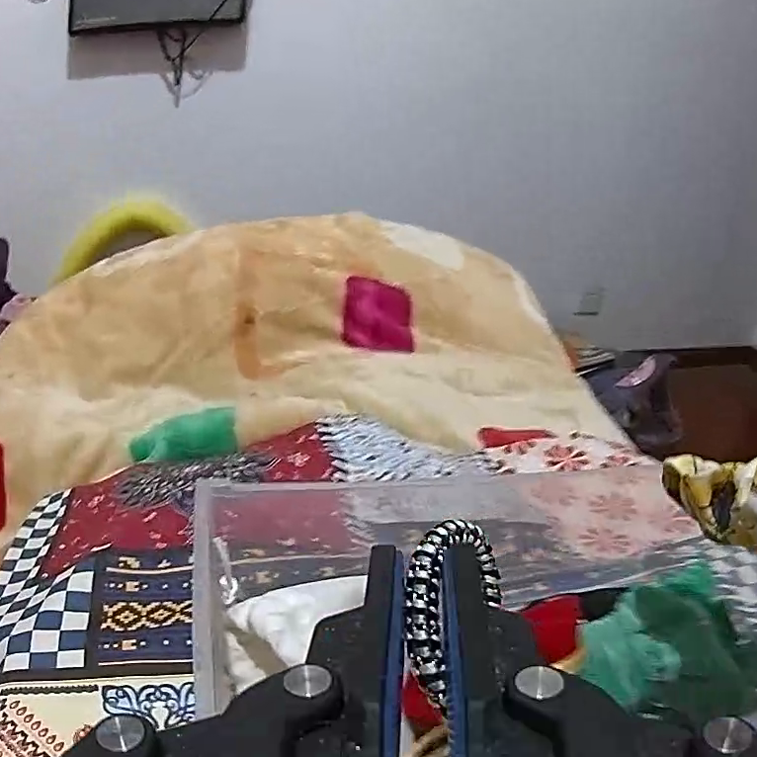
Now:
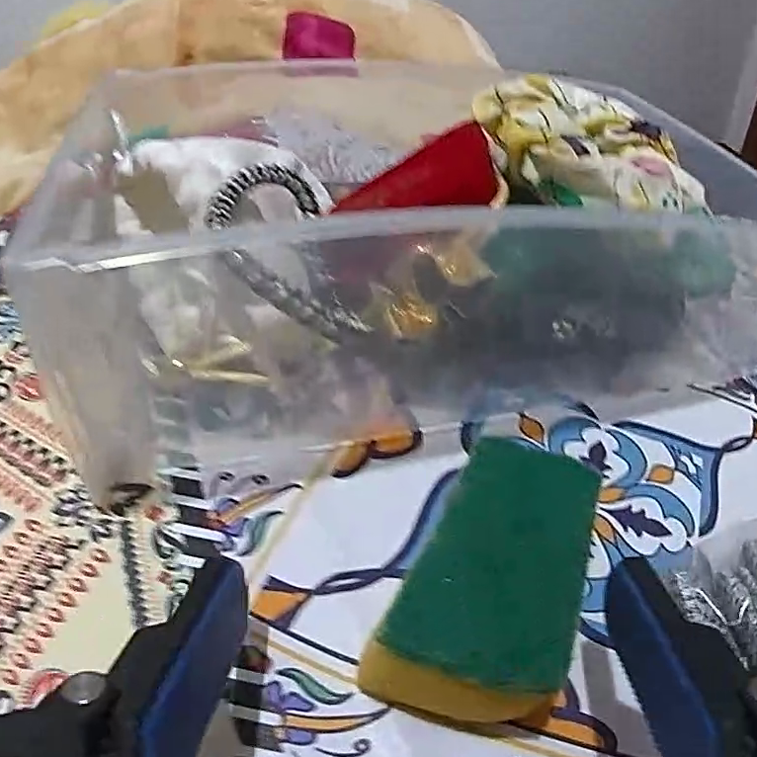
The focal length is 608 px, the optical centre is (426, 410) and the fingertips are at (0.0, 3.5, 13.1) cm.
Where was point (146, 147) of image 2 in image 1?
[256, 610]
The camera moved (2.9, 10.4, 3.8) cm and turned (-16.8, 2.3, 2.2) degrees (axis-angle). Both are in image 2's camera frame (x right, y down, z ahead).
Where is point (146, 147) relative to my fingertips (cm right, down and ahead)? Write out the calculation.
Same point in image 1: (256, 610)
Lens distortion: too large to triangulate
Depth by eye ≈ 17.2 cm
Right of the camera ≈ -9.2 cm
Down from the camera ≈ -8.7 cm
From the fingertips = (right, down, depth) − fingertips = (-9.2, -8.7, 17.2) − (0.0, 3.5, 13.1) = (-9.2, -12.2, 4.1) cm
Would the fingertips close on that exact spot? no
